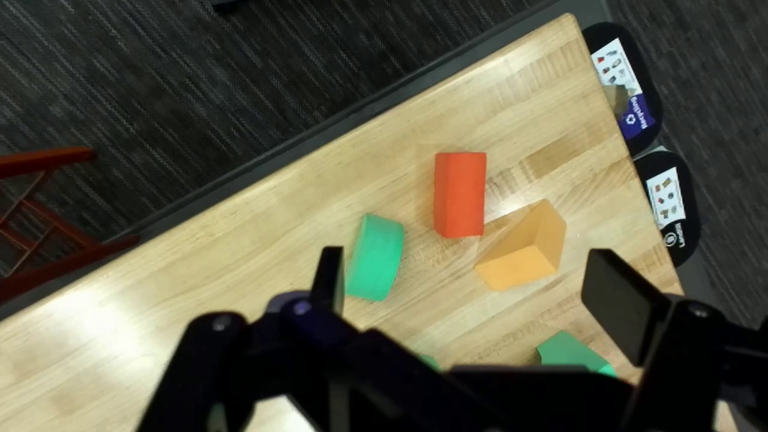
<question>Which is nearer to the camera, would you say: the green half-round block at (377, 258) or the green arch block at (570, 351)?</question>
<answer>the green half-round block</answer>
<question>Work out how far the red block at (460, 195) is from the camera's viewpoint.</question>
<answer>15.2 inches</answer>
